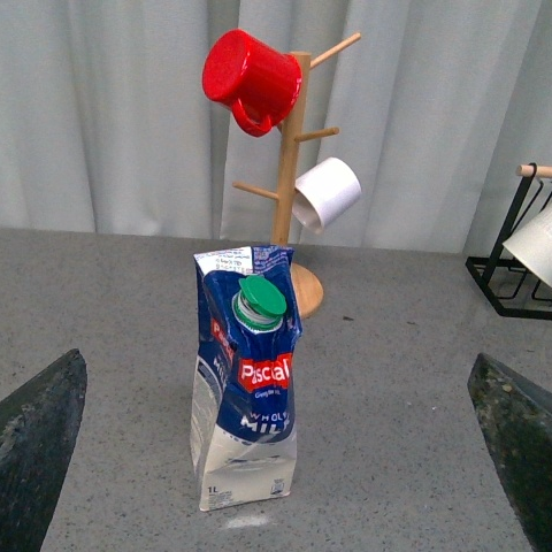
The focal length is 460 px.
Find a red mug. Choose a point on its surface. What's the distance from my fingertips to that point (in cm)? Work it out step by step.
Where the fingertips would meet: pixel (278, 366), depth ≈ 10.2 cm
Red mug: pixel (253, 79), depth ≈ 40.4 cm
Ahead = object depth - fingertip depth = 40.4 - 10.2 = 30.2 cm
Right of the fingertips ≈ 0.9 cm
Down from the fingertips ≈ -19.8 cm
Total distance = √(ahead² + right² + down²) = √(30.2² + 0.9² + (-19.8)²) = 36.1 cm
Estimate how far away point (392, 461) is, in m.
0.409
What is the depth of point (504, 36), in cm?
56.2
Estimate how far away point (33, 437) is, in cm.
7.8
